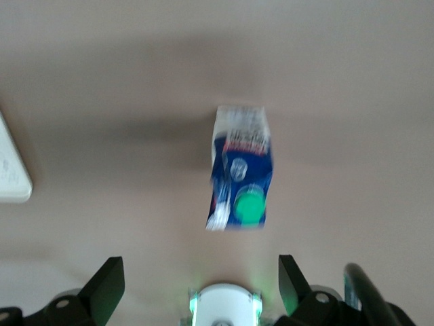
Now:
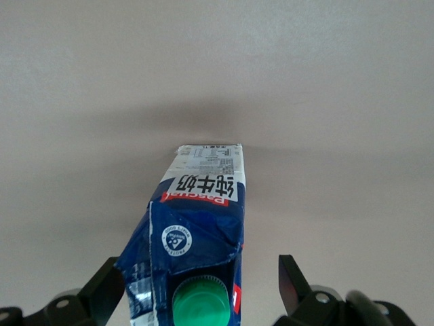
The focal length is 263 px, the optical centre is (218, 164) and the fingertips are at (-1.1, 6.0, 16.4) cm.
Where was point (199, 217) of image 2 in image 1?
[249, 158]
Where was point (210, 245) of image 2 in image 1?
[256, 174]
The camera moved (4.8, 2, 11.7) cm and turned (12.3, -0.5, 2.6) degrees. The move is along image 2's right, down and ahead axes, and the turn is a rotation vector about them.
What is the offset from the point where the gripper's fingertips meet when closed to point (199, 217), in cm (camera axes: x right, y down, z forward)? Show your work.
Same point in image 1: (249, 158)
Lens distortion: small
With the camera's turn undone = (249, 158) rotated by (-12.3, 0.5, -2.6) degrees = (253, 214)
Parallax in x = 253 - 199 = 54 px
Pixels from centre = 253 - 218 = 35 px
Depth = (focal length · move right - pixels from centre · move ahead) / parallax = (263 · 4.8 - 35 · 11.7) / 54 = (1262.4 - 409.5) / 54 = 852.9 / 54 = 15.8 cm
Right of the camera = (x - centre x) · depth / focal length = (199 - 218) · 15.8 / 263 = -1.1 cm
Down from the camera = (y - centre y) · depth / focal length = (217 - 164) · 15.8 / 263 = 3.2 cm
From the fingertips = (right, down, depth) - fingertips = (-1.1, 3.2, 15.8) - (-1.1, 6.0, 16.4) = (0.0, -2.8, -0.6) cm
Between the fingers? no
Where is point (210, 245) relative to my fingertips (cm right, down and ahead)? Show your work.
Same point in image 1: (256, 174)
Lens distortion: small
With the camera's turn undone = (256, 174) rotated by (-12.3, 0.5, -2.6) degrees = (261, 230)
Parallax in x = 261 - 210 = 51 px
Pixels from centre = 261 - 218 = 43 px
Depth = (focal length · move right - pixels from centre · move ahead) / parallax = (263 · 4.8 - 43 · 11.7) / 51 = (1262.4 - 503.1) / 51 = 759.3 / 51 = 14.9 cm
Right of the camera = (x - centre x) · depth / focal length = (210 - 218) · 14.9 / 263 = -0.5 cm
Down from the camera = (y - centre y) · depth / focal length = (245 - 164) · 14.9 / 263 = 4.6 cm
From the fingertips = (right, down, depth) - fingertips = (-0.5, 4.6, 14.9) - (-1.1, 6.0, 16.4) = (0.6, -1.4, -1.5) cm
Between the fingers? maybe
